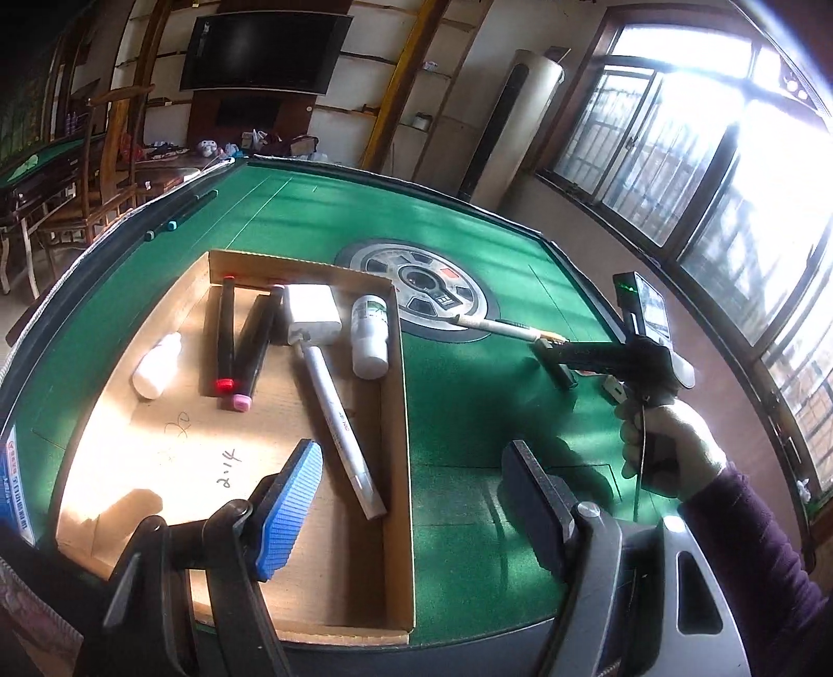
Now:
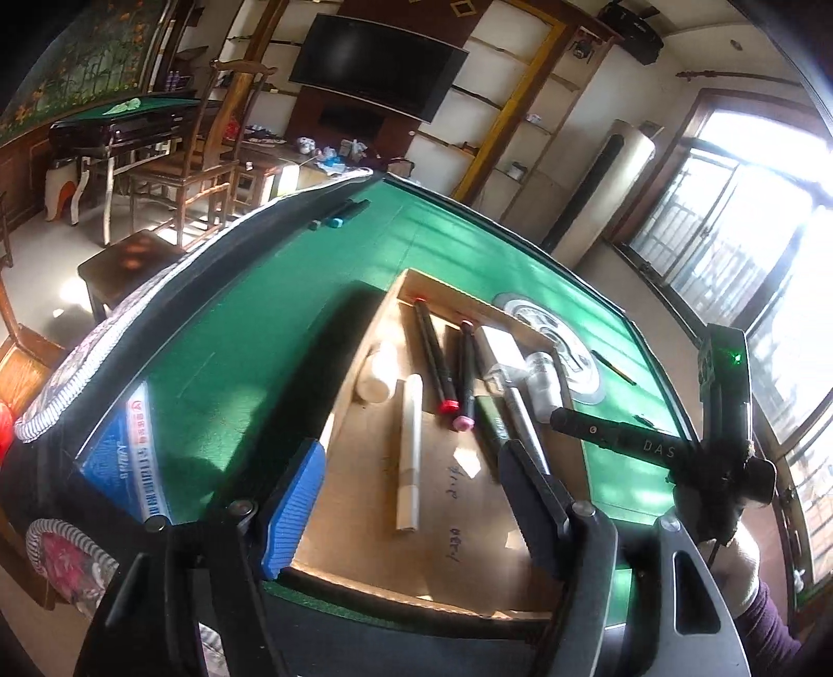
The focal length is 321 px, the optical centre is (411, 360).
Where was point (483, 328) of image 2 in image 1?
[289, 288]
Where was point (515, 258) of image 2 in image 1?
[391, 203]
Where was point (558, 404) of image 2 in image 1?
[377, 353]
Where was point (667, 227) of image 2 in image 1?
[590, 146]
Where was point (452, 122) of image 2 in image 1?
[347, 88]
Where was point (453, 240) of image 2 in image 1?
[309, 202]
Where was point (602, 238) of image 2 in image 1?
[523, 169]
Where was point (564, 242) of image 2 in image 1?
[483, 181]
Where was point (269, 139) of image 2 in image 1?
[172, 152]
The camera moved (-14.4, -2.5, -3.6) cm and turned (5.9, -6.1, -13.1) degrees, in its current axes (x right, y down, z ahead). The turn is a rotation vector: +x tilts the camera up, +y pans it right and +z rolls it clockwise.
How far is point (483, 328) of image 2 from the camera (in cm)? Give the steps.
Same point in image 1: (289, 288)
Lens distortion: too large to triangulate
Estimated depth ≈ 32.8 cm
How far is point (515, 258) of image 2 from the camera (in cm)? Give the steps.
Same point in image 1: (391, 203)
Lens distortion: too large to triangulate
Estimated depth ≈ 67.7 cm
